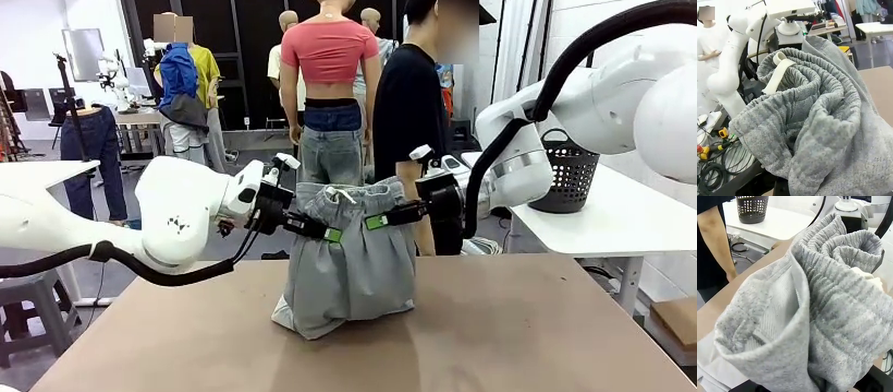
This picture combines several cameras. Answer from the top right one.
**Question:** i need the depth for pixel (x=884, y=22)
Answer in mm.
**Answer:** The depth is 1457 mm.

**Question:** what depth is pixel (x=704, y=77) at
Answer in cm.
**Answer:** I'd say 256.5 cm.

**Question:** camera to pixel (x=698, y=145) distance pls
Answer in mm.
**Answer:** Around 743 mm.

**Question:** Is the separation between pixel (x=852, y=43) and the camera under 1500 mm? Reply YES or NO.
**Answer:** NO

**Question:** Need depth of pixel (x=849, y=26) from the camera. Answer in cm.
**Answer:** 354.0 cm from the camera.

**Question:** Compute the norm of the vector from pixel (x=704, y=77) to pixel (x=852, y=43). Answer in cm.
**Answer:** approx 368.4 cm

